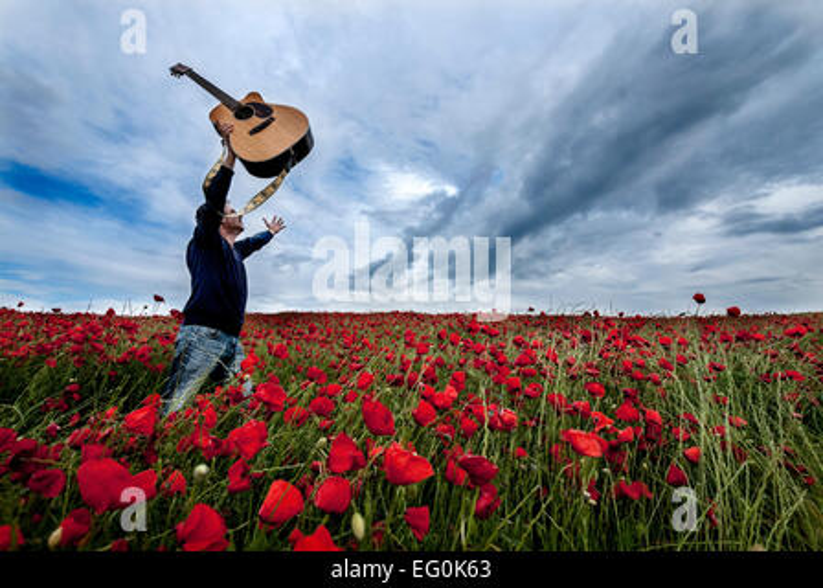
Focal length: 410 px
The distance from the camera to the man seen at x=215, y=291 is 7.3 ft.
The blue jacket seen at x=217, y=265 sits 7.4 ft from the camera.
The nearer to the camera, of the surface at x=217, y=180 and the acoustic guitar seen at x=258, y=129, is the surface at x=217, y=180.
